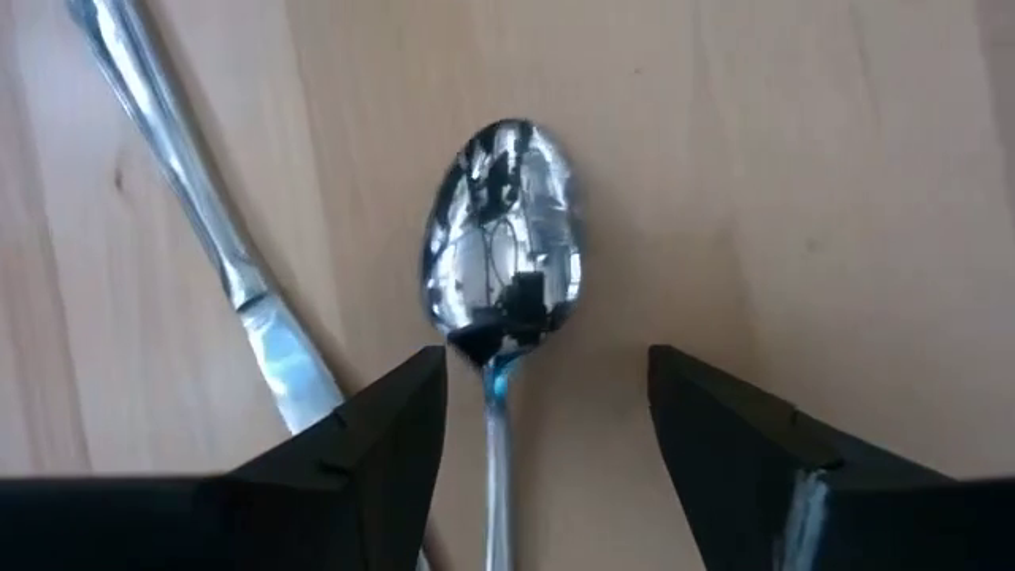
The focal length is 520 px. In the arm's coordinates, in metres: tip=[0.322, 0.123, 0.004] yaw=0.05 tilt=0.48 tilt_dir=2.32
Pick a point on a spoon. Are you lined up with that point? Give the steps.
Spoon: pixel (501, 245)
Going straight down, the gripper lands at: (565, 368)
Error right in the image ≈ -0.011 m
Error up in the image ≈ 0.027 m
Image right, in the arm's axes = (cos(yaw), sin(yaw)) = (cos(0.05), sin(0.05)) = (0.999, 0.050)
Image up, in the arm's axes = (-sin(yaw), cos(yaw)) = (-0.050, 0.999)
Move = error right * image right + error up * image up = -0.011 * (0.999, 0.050) + 0.027 * (-0.050, 0.999) = (-0.012, 0.026) m
Target = tip + move = (0.322, 0.123) + (-0.012, 0.026) = (0.310, 0.149) m
Length of the move = sqrt((-0.012)^2 + 0.026^2) = 0.029 m
Lined up (within 0.02 m)? 0.029 >= 0.02, so no
